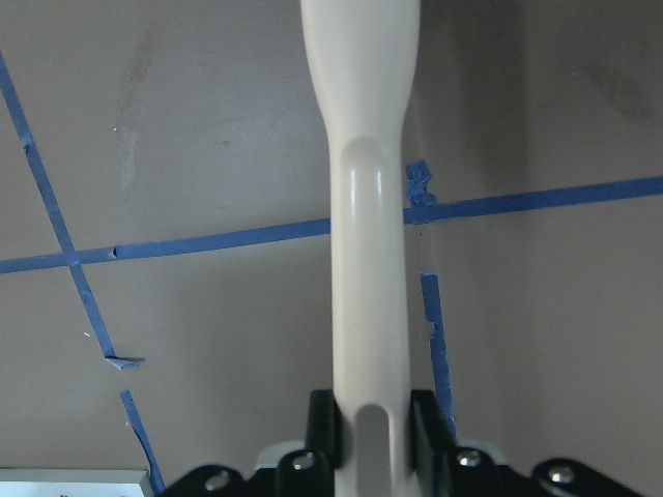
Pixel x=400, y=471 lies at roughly 14 cm from the camera.
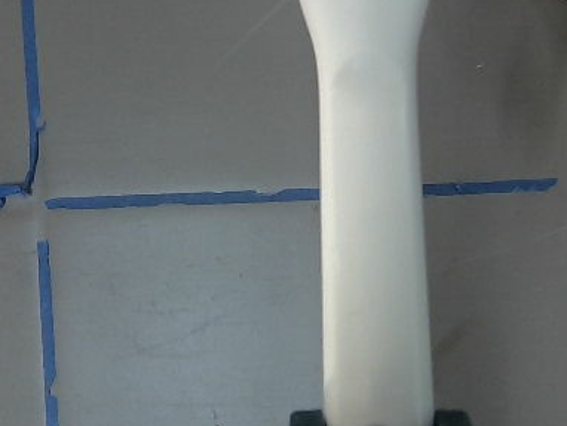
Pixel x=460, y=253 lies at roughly 56 cm from the camera.
